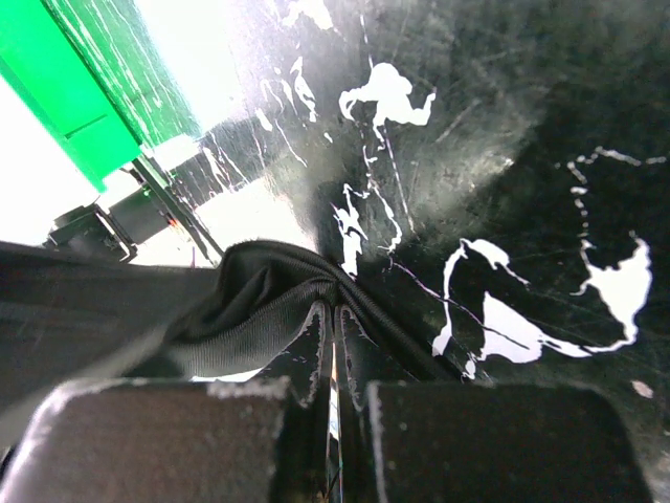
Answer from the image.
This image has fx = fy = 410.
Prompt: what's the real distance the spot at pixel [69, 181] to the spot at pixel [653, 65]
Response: 34.9 inches.

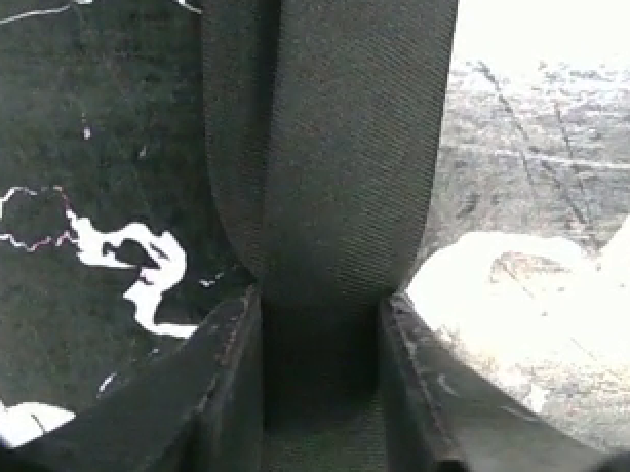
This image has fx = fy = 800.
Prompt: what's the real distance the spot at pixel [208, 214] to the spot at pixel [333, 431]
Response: 1.9 inches.

